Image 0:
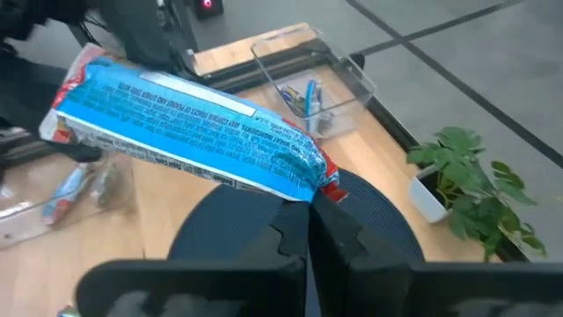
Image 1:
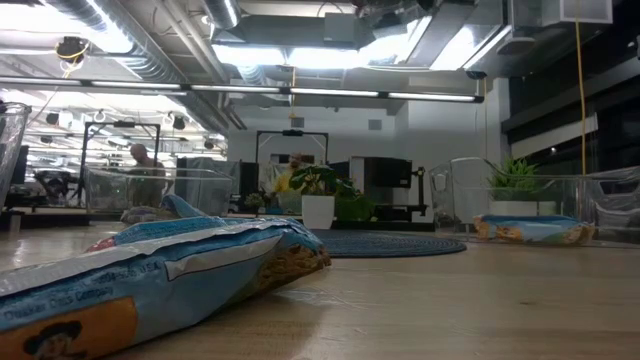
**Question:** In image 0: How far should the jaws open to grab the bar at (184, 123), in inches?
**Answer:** Roughly 1.3 inches.

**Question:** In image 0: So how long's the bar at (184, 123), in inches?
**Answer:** Roughly 4.1 inches.

